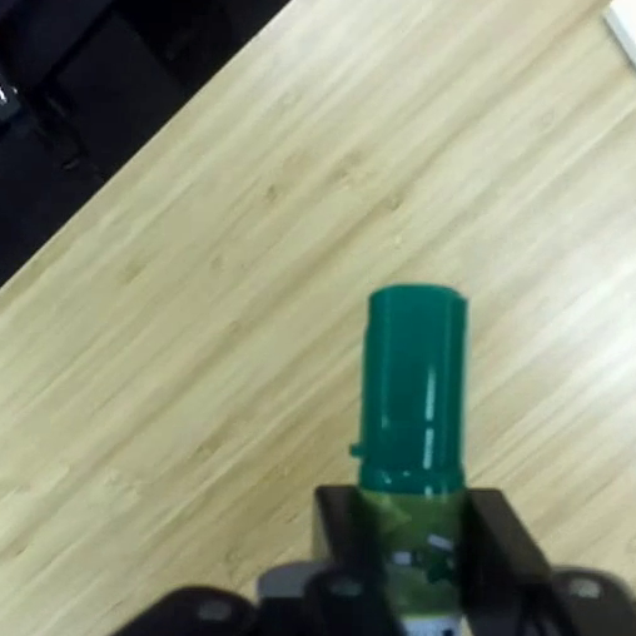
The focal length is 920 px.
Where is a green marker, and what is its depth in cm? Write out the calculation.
Position in the image: (416, 343)
Opposite edges: (362, 490), (463, 491)
Size in the image = sqrt((463 - 362)**2 + (491 - 490)**2) = 101 px
Actual size ~ 1.7 cm
Depth = focal length * actual size / size in the image = 920 * 1.7 / 101 = 15.5 cm
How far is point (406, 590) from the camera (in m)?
0.155
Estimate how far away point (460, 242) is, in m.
0.402
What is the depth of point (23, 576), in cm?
44.9
